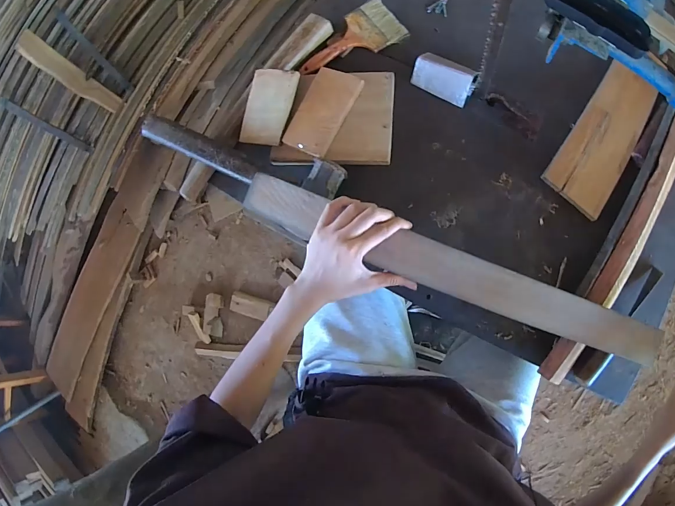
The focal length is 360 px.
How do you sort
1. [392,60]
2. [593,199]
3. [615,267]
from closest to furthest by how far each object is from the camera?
[615,267]
[593,199]
[392,60]

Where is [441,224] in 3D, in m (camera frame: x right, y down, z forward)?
(0.144, -0.039, 0.481)

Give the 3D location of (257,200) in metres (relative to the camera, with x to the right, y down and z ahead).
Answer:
(-0.102, -0.065, 0.442)

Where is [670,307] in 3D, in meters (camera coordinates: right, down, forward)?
(1.334, 0.263, 0.979)

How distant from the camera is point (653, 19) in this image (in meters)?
0.384

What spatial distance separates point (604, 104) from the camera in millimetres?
427

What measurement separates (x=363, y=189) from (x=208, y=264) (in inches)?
40.61

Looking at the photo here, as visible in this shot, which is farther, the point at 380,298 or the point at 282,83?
the point at 380,298

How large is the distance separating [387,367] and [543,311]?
229 mm

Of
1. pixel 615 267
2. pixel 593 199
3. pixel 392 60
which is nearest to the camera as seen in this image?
pixel 615 267

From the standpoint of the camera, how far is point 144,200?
3.966ft

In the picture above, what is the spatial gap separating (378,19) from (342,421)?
58.8cm

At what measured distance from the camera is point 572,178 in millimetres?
430

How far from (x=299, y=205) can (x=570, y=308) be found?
35.6cm

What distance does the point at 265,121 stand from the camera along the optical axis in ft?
1.624

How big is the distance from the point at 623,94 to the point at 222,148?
0.660m

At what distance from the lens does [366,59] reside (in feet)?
1.690

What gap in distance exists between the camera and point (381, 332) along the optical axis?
1.695 feet

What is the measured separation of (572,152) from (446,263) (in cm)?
27.7

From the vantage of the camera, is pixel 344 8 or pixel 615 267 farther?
pixel 344 8

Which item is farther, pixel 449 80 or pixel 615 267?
pixel 449 80

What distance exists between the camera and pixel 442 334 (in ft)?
2.536

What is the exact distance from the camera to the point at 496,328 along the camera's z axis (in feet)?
1.493
